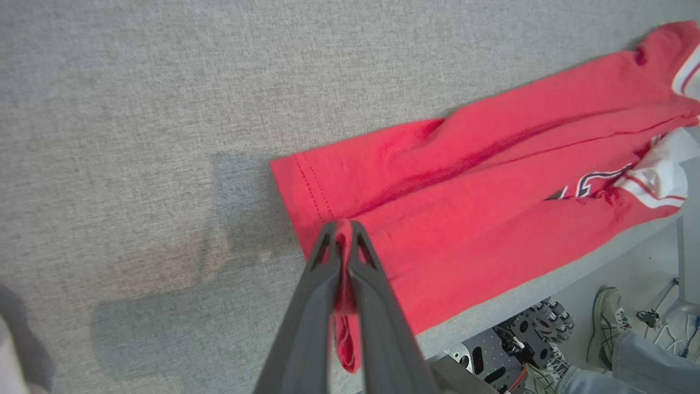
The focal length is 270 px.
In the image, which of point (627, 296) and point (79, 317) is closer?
point (79, 317)

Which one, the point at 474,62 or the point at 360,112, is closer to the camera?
the point at 360,112

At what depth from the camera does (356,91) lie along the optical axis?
0.147 m

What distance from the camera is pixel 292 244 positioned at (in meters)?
0.144

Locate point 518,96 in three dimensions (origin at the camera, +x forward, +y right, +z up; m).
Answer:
(0.178, 0.113, 0.062)

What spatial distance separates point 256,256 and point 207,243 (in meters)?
0.024

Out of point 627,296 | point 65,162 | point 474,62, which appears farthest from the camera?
point 627,296

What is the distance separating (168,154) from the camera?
0.396 feet

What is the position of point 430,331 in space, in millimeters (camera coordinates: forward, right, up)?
(193, 58, -102)

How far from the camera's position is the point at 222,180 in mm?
129

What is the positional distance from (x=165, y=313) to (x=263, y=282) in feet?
0.155

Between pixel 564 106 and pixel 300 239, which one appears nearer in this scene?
pixel 300 239

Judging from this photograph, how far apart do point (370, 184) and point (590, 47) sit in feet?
0.768

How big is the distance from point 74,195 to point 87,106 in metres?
0.038

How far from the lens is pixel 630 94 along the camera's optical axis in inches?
8.45

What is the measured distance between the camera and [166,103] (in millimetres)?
119

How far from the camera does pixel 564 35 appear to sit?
0.665 feet

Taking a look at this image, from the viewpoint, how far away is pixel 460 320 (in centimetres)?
20.4

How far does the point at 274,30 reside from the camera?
0.434 feet

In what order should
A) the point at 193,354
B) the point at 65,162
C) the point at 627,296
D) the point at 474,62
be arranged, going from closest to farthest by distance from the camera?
1. the point at 65,162
2. the point at 193,354
3. the point at 474,62
4. the point at 627,296

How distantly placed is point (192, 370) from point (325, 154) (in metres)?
0.131

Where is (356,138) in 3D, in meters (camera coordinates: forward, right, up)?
(0.147, 0.004, 0.028)

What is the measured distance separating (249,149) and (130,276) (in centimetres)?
7.9
